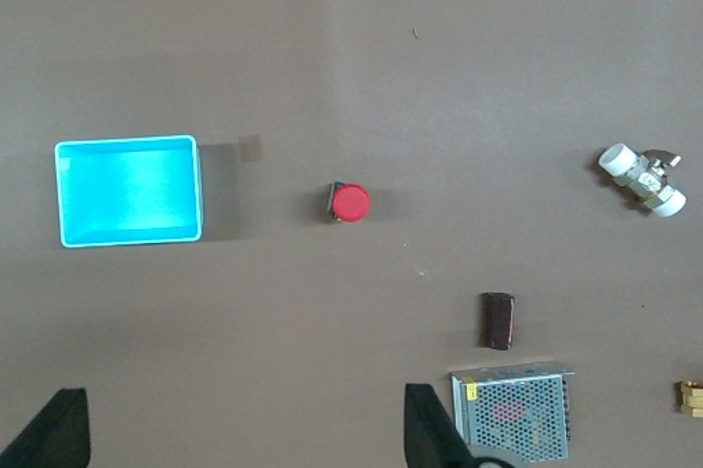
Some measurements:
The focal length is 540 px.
[request] Left/right offset of the red button with respect to the end effector? A rough figure will do. Don't use digits.
[reply] right: eight centimetres
[request] if the hand moves 20 centimetres straight ahead, does it still fall short of the red button
[reply] yep
